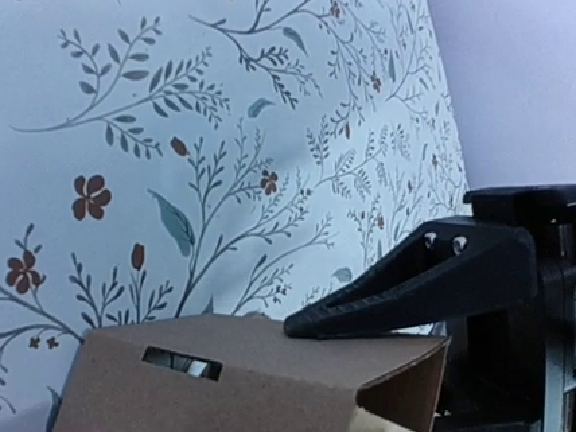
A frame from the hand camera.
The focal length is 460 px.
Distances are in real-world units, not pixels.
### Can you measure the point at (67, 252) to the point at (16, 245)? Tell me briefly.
I'd say 0.7in.

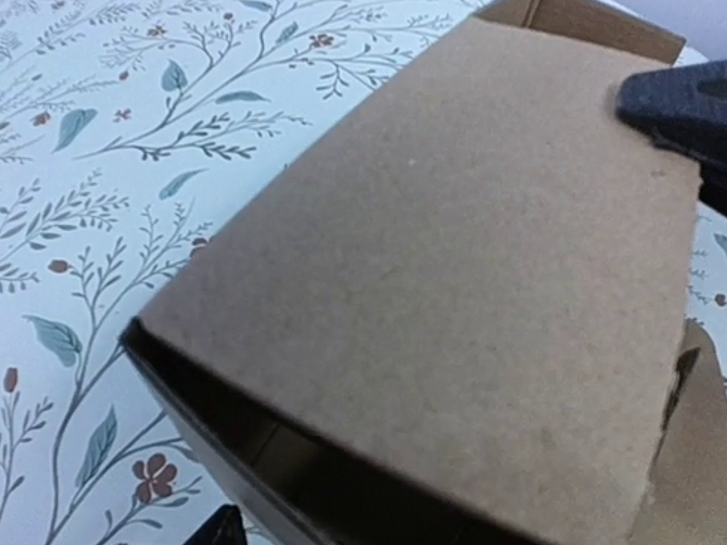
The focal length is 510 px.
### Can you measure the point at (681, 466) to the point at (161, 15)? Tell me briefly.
I'd say 14.8in.

